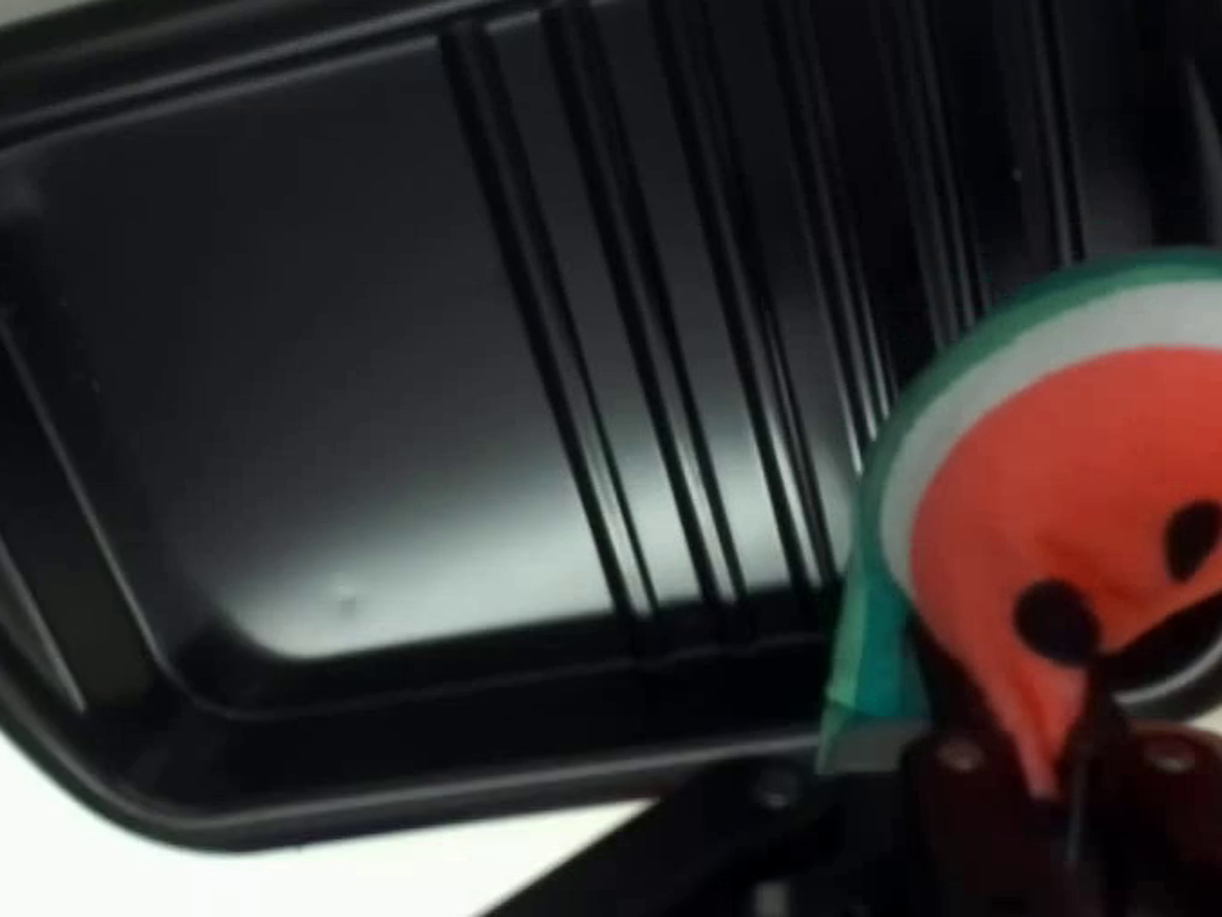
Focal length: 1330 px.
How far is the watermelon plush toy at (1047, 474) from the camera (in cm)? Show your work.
Actual span: about 3.8 cm
Endpoints: (936, 363), (1181, 610)
Apparent span = sqrt((1181 - 936)^2 + (610 - 363)^2) = 348 px
Distance = focal length * actual span / apparent span = 1330 * 3.8 / 348 = 14.5 cm
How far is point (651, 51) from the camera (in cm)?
21.1
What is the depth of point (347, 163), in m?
0.225
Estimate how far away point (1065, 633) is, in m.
0.141
